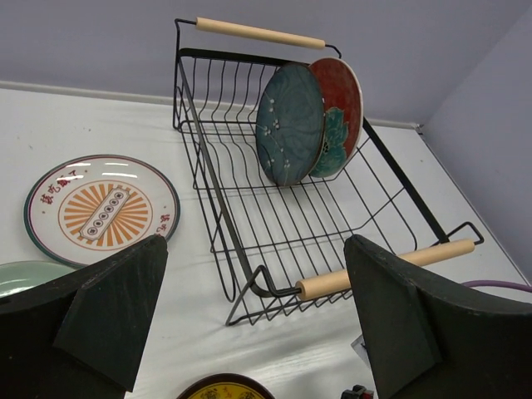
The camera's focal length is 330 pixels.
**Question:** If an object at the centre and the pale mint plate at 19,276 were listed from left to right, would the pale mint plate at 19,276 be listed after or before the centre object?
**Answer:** Before.

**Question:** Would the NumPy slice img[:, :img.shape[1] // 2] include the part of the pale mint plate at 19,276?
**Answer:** Yes.

